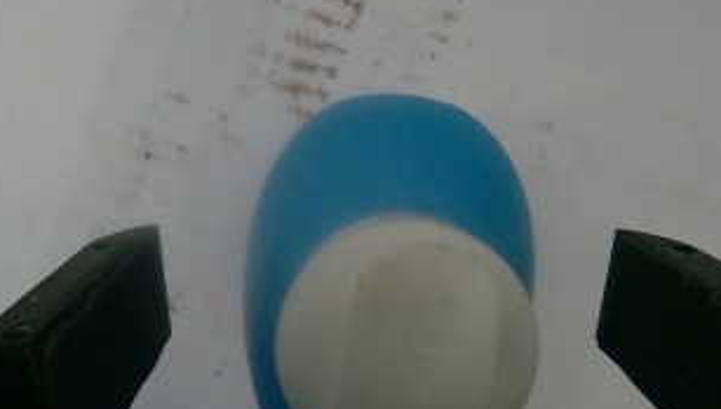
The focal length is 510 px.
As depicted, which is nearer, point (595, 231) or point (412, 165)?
point (412, 165)

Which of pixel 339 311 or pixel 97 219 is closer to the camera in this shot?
pixel 339 311

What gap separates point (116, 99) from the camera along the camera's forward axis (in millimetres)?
241

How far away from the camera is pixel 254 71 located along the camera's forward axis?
242mm

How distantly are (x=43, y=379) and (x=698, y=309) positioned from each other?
0.292 ft

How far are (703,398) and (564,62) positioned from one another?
0.658 ft

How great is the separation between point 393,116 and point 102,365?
61 mm

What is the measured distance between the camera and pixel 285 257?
0.079 metres

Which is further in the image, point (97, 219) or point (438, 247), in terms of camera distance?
point (97, 219)

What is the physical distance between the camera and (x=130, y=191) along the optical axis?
0.245m

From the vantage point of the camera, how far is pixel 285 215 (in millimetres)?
84

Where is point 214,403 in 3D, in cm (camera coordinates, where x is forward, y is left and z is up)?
(25.8, 7.6, -10.3)

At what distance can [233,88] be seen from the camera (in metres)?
0.242

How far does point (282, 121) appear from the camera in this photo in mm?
245

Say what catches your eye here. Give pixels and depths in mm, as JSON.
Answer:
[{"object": "blue bottle", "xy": [393, 287], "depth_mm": 53}]

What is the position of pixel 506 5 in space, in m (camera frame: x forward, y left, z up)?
(0.243, -0.067, 0.092)

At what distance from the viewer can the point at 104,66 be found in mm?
239

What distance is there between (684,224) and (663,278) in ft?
0.673
